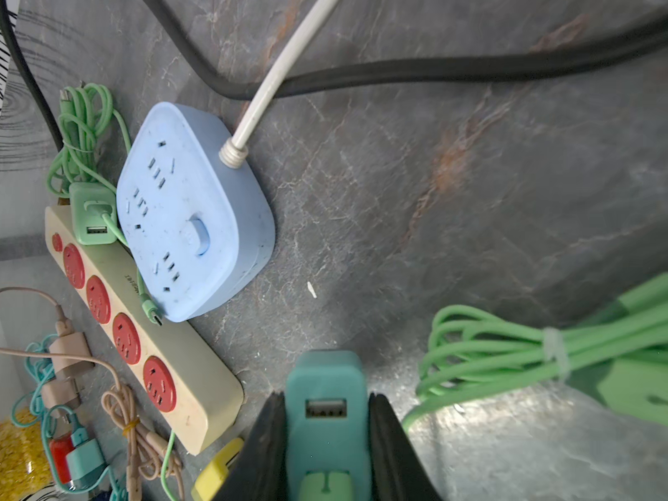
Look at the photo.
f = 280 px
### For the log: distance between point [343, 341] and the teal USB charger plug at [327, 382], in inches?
I get 2.7 in.

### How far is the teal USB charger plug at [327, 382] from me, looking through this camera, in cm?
It's roughly 7.7 cm from the lens.

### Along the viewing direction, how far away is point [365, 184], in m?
Roughly 0.125 m from the viewpoint.

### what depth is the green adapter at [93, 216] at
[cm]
Around 20.8 cm.

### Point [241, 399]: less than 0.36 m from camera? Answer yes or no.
yes

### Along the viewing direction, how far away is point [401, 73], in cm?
Looks like 10.2 cm.

